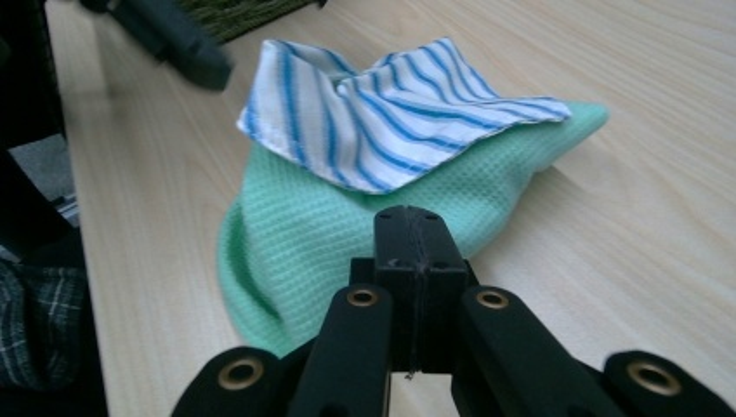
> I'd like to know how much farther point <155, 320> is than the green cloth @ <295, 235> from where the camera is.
The difference in camera distance, point <155, 320> minus the green cloth @ <295, 235>, is 5 centimetres.
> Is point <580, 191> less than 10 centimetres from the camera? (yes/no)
No
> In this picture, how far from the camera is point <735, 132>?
The picture puts point <735, 132> at a depth of 18 centimetres.
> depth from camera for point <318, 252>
The camera is separated from point <318, 252> by 12 centimetres.
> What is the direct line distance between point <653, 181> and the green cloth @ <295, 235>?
A string stretched from point <653, 181> to the green cloth @ <295, 235> would measure 16 centimetres.
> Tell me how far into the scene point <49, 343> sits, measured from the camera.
Relative to the camera, point <49, 343> sits at a depth of 23 centimetres.
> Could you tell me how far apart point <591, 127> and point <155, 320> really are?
Measured in 3D, the distance from point <591, 127> to point <155, 320> is 21 centimetres.
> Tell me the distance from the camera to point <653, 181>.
In this image, the depth of point <653, 181> is roughly 17 centimetres.
